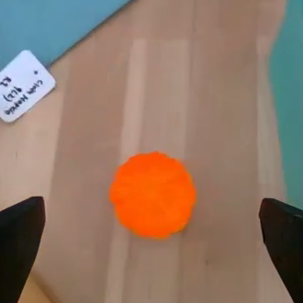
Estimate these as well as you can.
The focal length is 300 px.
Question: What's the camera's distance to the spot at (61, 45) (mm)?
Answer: 229

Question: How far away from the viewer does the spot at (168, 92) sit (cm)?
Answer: 22.0

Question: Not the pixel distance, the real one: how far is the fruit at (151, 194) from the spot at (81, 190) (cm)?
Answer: 5.9

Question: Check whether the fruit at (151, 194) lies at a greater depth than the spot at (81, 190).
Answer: No

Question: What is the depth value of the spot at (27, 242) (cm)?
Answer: 8.8

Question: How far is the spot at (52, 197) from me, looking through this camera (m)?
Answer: 0.196

